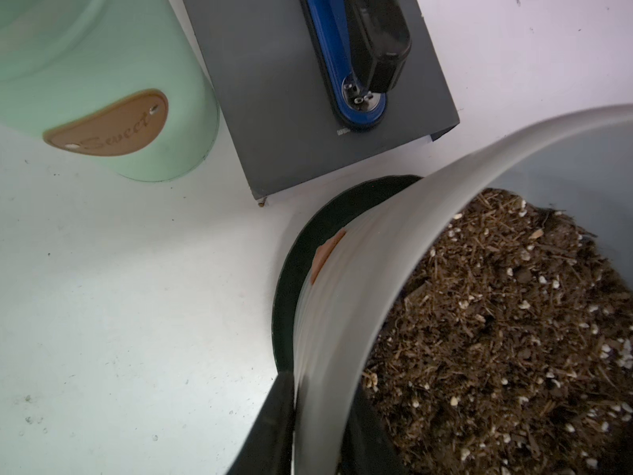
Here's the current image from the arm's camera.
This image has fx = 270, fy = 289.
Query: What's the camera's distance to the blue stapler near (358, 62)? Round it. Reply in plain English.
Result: That's 15cm.
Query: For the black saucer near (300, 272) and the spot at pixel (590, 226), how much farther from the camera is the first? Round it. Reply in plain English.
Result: 8cm farther.
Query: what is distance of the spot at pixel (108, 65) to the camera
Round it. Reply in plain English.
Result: The spot at pixel (108, 65) sits about 10cm away.
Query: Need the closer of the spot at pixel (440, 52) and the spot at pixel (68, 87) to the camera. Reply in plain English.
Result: The spot at pixel (68, 87) is closer to the camera.
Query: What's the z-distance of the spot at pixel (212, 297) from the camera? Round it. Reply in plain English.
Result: Estimated at 22cm.
